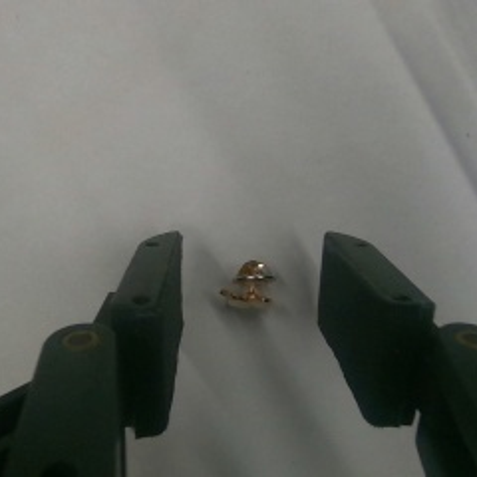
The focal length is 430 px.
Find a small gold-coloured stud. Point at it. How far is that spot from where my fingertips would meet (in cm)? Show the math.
Where the fingertips would meet: pixel (240, 263), depth ≈ 11.2 cm
Small gold-coloured stud: pixel (251, 281), depth ≈ 10.6 cm
Forward = object depth − fingertip depth = 10.6 − 11.2 = -0.6 cm
Right of the fingertips ≈ 0.2 cm
Down from the fingertips ≈ 0.4 cm
Straight-line distance = √(forward² + right² + down²) = √((-0.6)² + 0.2² + 0.4²) = 0.7 cm
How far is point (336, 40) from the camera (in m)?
0.114
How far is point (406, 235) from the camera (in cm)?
11.4
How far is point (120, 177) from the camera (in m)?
0.112
